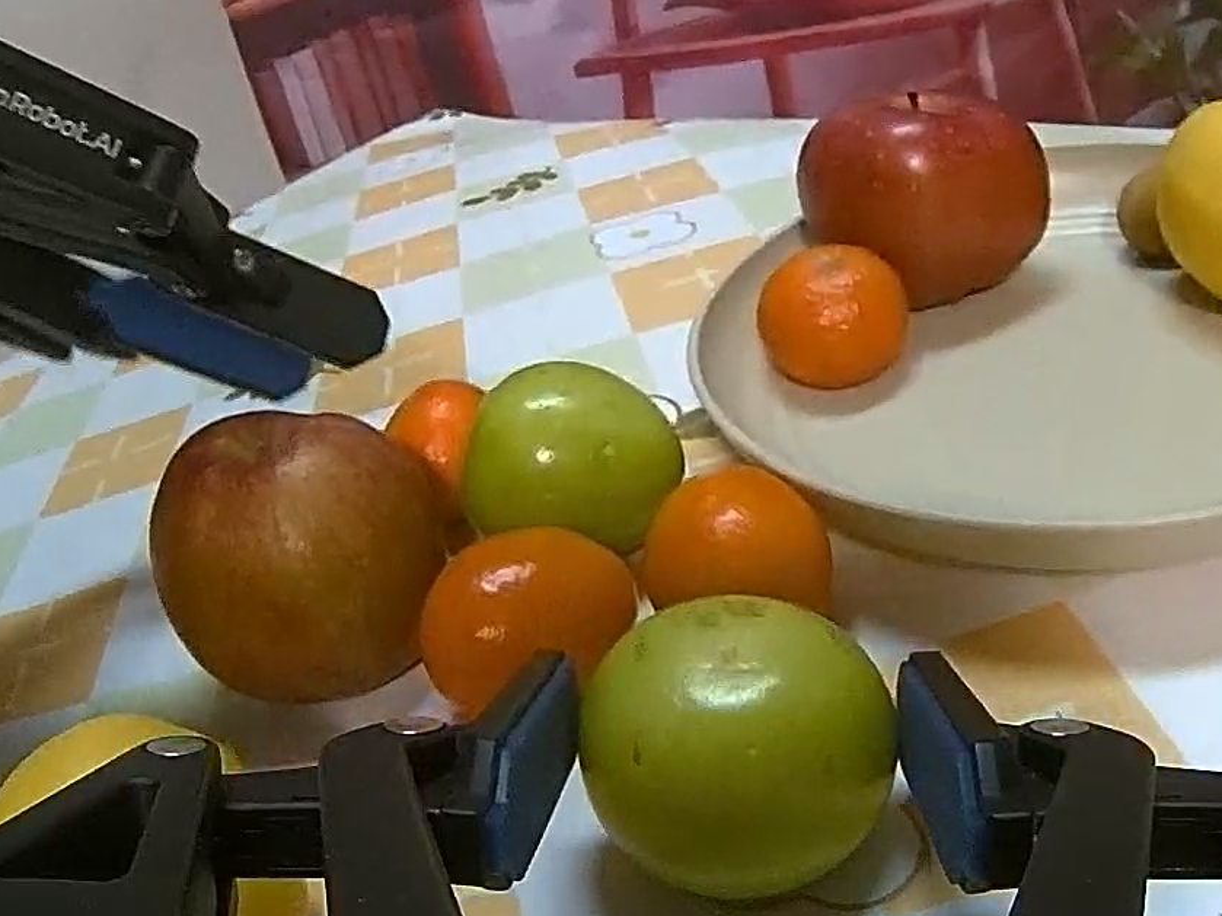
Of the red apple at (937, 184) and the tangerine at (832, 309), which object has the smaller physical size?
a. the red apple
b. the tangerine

b

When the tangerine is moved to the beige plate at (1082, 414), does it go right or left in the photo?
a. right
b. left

a

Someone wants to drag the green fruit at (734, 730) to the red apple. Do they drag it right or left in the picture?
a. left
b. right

b

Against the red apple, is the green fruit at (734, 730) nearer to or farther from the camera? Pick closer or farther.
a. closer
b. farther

a

